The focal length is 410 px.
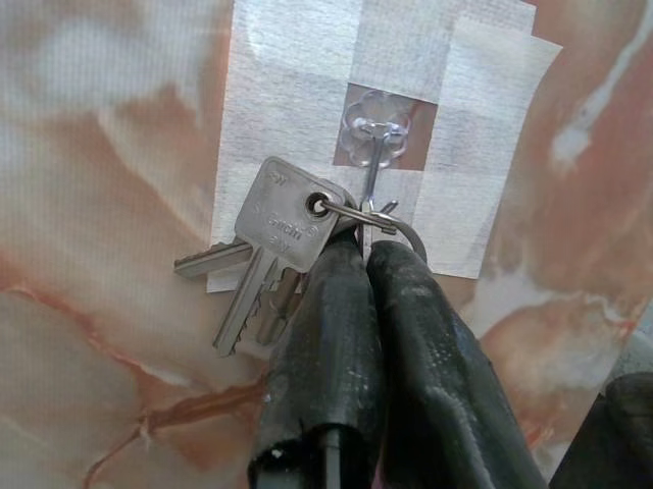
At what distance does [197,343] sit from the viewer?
13.2cm

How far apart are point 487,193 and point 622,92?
0.061 m

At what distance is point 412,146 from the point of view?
0.419 feet

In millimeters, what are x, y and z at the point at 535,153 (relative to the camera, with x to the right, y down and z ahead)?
(74, -29, 142)

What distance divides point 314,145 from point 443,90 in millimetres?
44

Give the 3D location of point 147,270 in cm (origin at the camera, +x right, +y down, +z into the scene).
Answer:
(-5.2, 1.0, 11.8)

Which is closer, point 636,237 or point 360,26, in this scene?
point 360,26

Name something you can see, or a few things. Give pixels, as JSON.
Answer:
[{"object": "small clear hook", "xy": [371, 134]}, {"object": "wire key ring", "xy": [380, 216]}]

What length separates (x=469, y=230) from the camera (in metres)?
0.146

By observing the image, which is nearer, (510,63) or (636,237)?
(510,63)

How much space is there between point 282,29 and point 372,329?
0.082 metres

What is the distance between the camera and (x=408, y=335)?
6.2 centimetres

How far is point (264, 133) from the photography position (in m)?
0.113

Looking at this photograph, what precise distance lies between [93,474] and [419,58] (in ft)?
0.573

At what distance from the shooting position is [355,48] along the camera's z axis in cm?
11.3

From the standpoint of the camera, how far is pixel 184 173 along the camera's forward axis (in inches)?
4.38

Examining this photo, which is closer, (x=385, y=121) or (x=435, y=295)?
(x=435, y=295)

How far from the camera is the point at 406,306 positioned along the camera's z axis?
0.222ft
